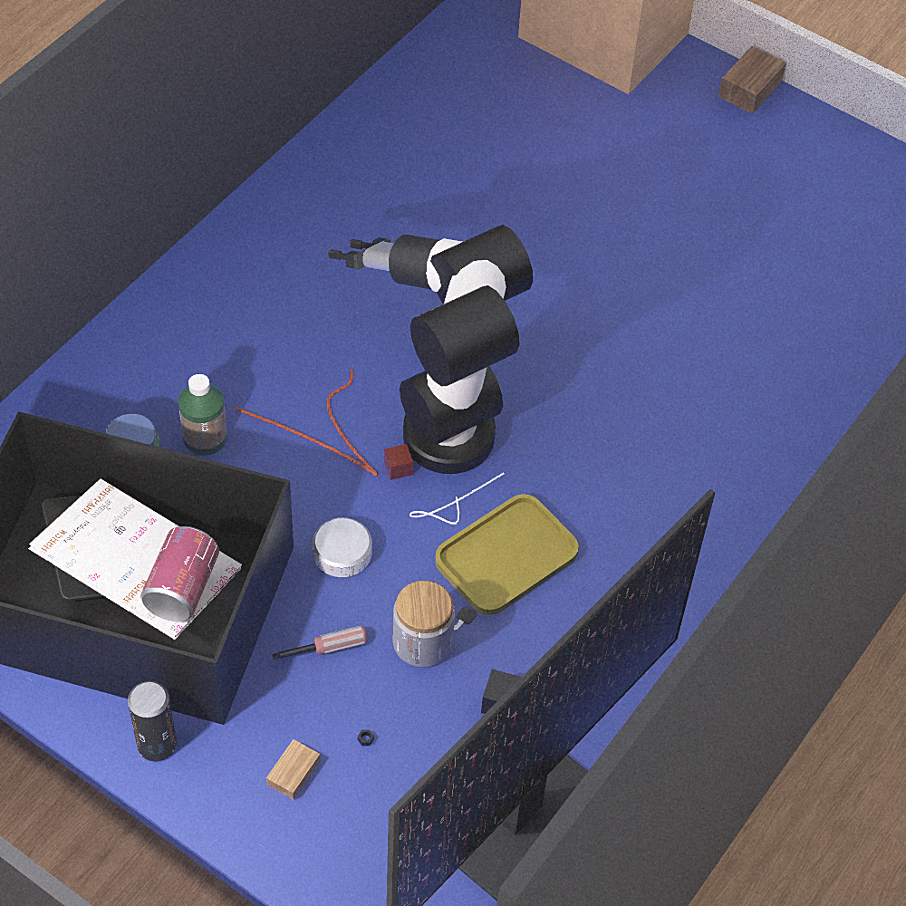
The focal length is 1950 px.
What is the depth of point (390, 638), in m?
2.73
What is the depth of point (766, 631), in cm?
243.2
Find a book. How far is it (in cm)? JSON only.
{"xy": [120, 551], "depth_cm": 266.0}
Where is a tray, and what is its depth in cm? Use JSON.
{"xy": [506, 554], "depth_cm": 281.8}
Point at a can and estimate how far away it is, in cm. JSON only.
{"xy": [152, 720], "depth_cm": 251.2}
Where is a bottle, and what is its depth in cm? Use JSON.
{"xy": [202, 416], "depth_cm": 282.6}
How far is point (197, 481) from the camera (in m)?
2.73
